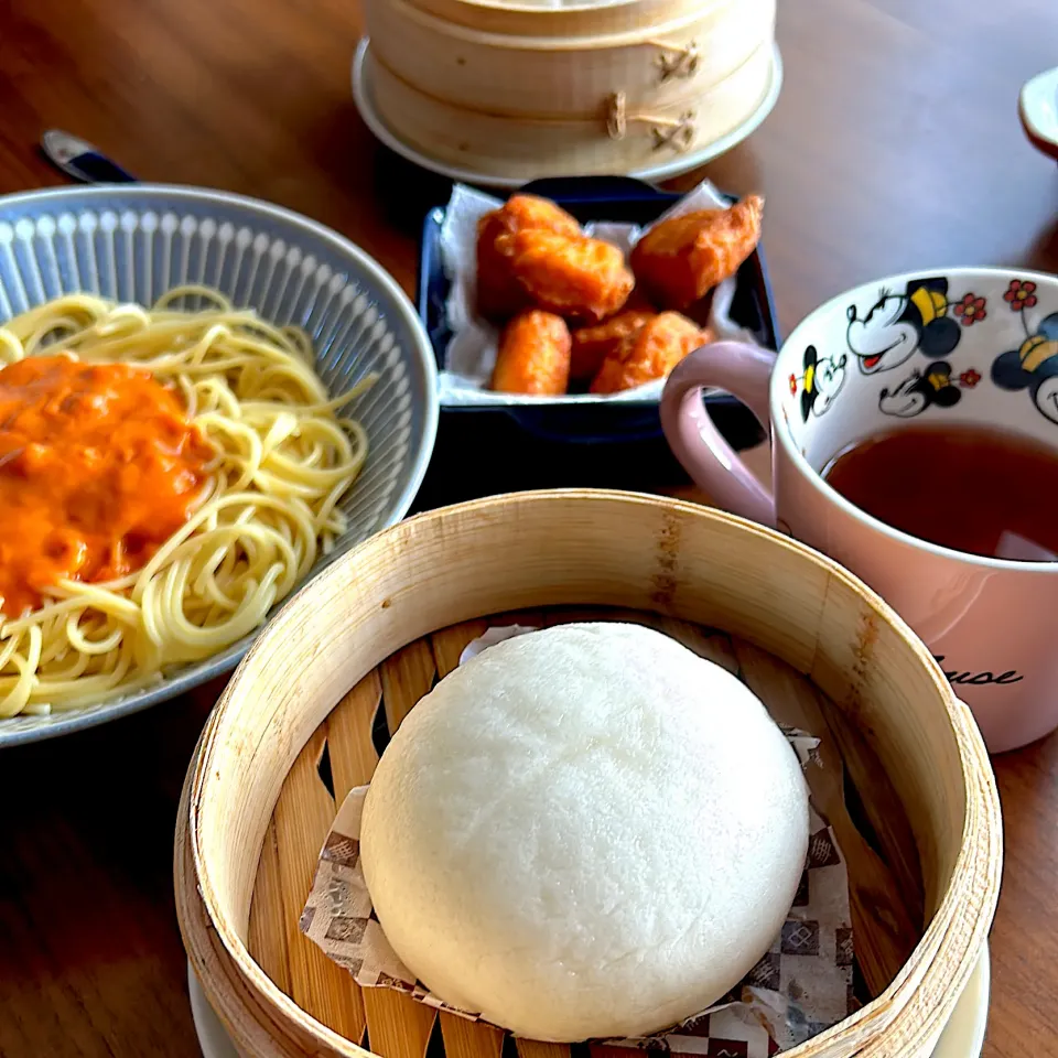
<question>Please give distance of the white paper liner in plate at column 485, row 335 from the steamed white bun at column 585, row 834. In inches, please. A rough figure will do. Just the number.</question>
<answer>10</answer>
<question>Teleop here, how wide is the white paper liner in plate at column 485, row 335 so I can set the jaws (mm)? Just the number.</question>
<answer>104</answer>
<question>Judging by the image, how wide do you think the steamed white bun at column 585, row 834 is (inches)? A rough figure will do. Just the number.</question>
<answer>4</answer>
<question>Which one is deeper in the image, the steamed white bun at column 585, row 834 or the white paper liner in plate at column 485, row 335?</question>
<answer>white paper liner in plate</answer>
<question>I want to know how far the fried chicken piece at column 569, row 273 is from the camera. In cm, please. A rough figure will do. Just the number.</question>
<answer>56</answer>
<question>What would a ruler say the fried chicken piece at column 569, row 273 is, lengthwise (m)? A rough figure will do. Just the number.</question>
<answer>0.05</answer>
